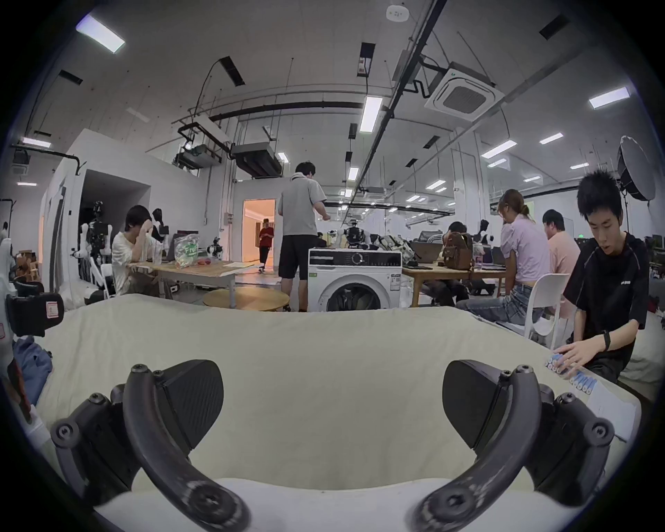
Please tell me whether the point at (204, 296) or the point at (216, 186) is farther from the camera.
The point at (216, 186)
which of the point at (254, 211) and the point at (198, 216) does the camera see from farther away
The point at (254, 211)
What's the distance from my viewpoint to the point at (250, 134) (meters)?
Approximately 5.4 m
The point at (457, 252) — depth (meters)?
Approximately 1.2 m
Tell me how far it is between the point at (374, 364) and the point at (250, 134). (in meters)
Approximately 7.4 m
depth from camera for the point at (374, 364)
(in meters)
Approximately 0.5 m
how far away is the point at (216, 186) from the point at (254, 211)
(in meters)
Approximately 1.5 m
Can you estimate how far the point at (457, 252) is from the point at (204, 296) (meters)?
Approximately 2.0 m
